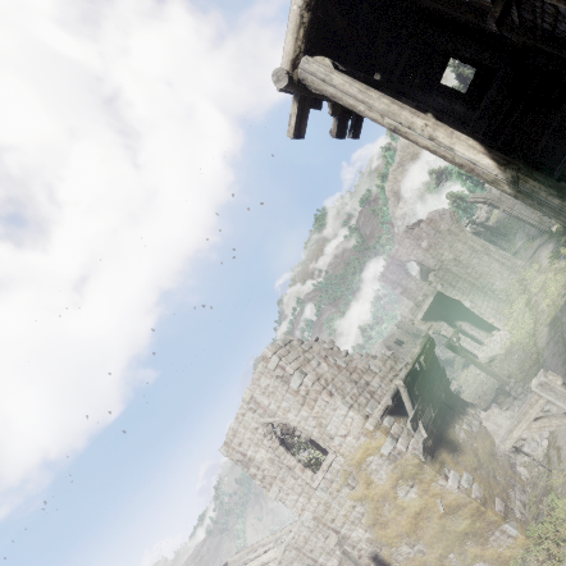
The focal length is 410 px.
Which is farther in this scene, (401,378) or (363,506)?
(363,506)

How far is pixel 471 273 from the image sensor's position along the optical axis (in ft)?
112

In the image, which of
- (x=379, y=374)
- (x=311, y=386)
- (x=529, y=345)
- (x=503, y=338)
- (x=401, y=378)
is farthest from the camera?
(x=503, y=338)

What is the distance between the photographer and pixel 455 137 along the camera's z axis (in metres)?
5.33

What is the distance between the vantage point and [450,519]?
14298 millimetres

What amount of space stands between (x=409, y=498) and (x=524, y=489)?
459 cm

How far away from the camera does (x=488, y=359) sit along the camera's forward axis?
2727 centimetres

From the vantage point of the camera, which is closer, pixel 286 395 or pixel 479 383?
pixel 286 395

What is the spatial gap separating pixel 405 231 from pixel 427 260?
336 centimetres

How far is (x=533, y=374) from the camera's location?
19.9 meters

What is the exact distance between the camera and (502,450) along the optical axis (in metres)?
6.46

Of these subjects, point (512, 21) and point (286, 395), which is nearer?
point (512, 21)

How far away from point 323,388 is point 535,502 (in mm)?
8546

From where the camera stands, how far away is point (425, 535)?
1496cm

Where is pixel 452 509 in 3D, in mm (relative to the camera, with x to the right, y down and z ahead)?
(6052, 7922, 14161)

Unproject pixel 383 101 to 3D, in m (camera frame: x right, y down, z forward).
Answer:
(1.50, -2.67, 5.75)

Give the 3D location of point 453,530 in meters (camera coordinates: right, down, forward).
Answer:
(6.15, 8.76, 14.32)

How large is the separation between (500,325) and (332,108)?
26786 mm

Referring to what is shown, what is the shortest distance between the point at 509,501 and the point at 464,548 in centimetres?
230

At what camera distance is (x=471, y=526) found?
13.9 metres

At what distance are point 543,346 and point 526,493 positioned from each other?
27.5ft

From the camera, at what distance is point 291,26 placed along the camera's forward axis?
6216 mm

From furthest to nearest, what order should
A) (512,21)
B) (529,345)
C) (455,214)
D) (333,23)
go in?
(455,214) → (529,345) → (333,23) → (512,21)
